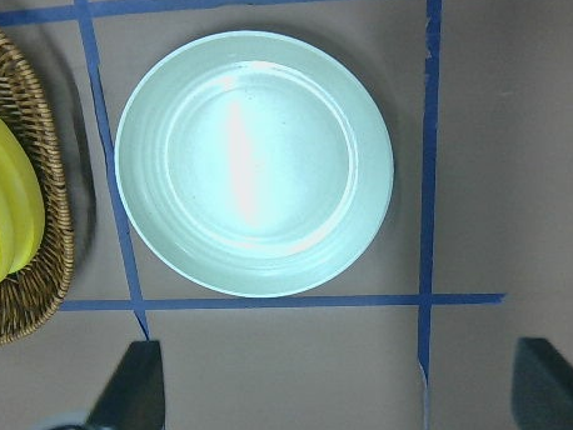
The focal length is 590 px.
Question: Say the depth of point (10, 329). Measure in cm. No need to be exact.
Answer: 47cm

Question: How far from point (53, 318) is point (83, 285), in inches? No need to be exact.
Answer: 2in

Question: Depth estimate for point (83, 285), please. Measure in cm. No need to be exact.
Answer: 49cm

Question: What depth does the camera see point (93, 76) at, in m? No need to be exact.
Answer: 0.42m

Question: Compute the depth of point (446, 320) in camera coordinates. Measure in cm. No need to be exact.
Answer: 47cm

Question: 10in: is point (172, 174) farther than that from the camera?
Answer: Yes

